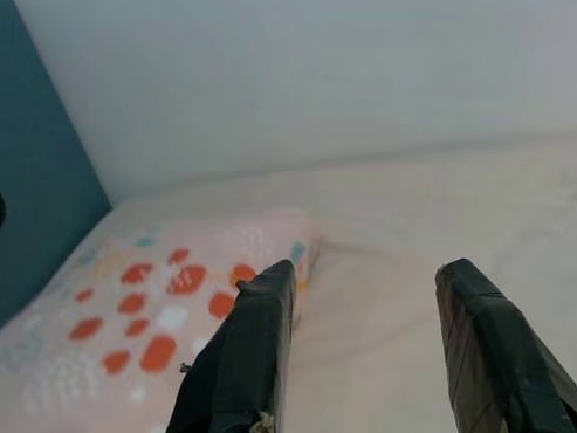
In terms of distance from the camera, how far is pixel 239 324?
77 millimetres

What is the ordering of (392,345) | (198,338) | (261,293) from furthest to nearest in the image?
1. (392,345)
2. (198,338)
3. (261,293)

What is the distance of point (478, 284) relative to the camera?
8.5 cm

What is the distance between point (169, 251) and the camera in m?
0.537

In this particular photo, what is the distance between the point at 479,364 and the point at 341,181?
0.833 meters

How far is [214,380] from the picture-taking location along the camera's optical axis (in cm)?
6.8

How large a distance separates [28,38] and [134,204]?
363 mm

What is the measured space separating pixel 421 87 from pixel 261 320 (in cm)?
89.9

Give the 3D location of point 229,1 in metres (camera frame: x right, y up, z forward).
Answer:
(-0.105, 0.388, 0.869)

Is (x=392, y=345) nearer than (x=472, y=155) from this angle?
Yes

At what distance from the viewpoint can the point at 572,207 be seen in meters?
0.698

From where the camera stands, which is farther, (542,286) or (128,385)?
(542,286)

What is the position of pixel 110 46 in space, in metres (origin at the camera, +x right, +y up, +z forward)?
(-0.338, 0.325, 0.930)

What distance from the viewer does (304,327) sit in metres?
0.590

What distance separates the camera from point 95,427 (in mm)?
354

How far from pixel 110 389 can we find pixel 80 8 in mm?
778

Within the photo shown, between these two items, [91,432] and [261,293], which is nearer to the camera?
[261,293]

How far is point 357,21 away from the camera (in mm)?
858

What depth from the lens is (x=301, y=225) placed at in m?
0.624

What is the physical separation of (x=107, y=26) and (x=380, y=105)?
1.763ft

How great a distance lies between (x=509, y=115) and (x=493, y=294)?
0.936m

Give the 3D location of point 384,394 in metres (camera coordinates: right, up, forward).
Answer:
(0.098, -0.182, 0.478)

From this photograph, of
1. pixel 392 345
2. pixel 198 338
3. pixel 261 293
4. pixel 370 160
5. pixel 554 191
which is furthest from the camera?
pixel 370 160
